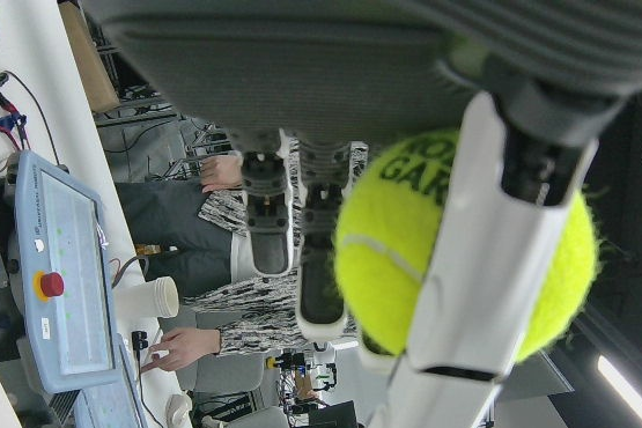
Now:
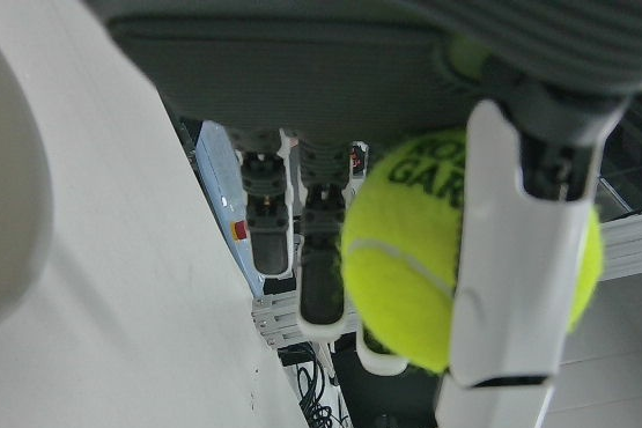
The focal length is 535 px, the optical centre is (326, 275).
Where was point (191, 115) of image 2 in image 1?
on the gripper
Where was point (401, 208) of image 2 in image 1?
moved
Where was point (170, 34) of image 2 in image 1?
on the gripper
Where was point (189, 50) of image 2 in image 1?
on the gripper
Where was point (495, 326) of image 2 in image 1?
moved
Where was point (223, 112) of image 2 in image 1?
on the gripper
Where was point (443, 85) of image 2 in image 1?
on the gripper
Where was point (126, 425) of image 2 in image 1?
out of view
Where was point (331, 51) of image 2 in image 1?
on the gripper
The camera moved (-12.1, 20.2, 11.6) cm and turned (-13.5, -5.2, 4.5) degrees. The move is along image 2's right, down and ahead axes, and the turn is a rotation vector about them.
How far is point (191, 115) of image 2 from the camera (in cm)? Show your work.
In image 1: it moves with the camera, so can't triangulate
Depth ≈ 9.1 cm
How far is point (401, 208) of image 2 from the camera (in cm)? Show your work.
In image 1: it moved, so can't triangulate
Depth ≈ 9.4 cm
